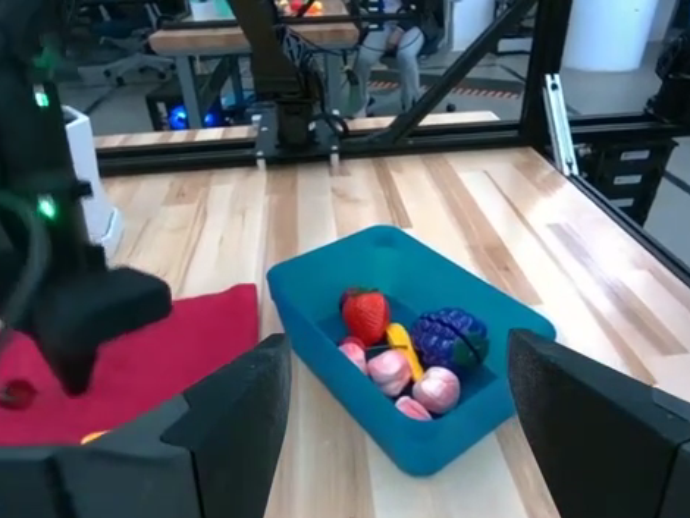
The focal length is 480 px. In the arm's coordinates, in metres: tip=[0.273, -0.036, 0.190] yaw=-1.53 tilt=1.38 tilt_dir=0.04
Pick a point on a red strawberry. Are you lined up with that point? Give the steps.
Red strawberry: pixel (366, 308)
Going straight down, the gripper lands: below the picture
Gap right in the picture ≈ -0.002 m
Gap up in the picture ≈ 0.226 m
Picture right, in the arm's axes = (cos(yaw), sin(yaw)) = (cos(-1.53), sin(-1.53)) = (0.041, -0.999)
Picture up, in the arm's axes = (-sin(yaw), cos(yaw)) = (0.999, 0.041)
Move = gap right × picture right + gap up × picture up = -0.002 × (0.041, -0.999) + 0.226 × (0.999, 0.041) = (0.226, 0.011) m
Goal = tip + move = (0.273, -0.036) + (0.226, 0.011) = (0.499, -0.025) m
Distance to move = √(0.226² + 0.011²) = 0.226 m
Lined up (within 0.02 m)? 0.226 ≥ 0.02, so no
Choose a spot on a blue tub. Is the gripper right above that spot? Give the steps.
Blue tub: pixel (379, 259)
Going straight down, the gripper lands: below the picture
Gap right in the picture ≈ 0.012 m
Gap up in the picture ≈ 0.292 m
Picture right, in the arm's axes = (cos(yaw), sin(yaw)) = (cos(-1.53), sin(-1.53)) = (0.041, -0.999)
Picture up, in the arm's axes = (-sin(yaw), cos(yaw)) = (0.999, 0.041)
Move = gap right × picture right + gap up × picture up = 0.012 × (0.041, -0.999) + 0.292 × (0.999, 0.041) = (0.292, 0.000) m
Goal = tip + move = (0.273, -0.036) + (0.292, 0.000) = (0.565, -0.036) m
Distance to move = √(0.292² + 0.000²) = 0.292 m
Lined up (within 0.02 m)? 0.292 ≥ 0.02, so no
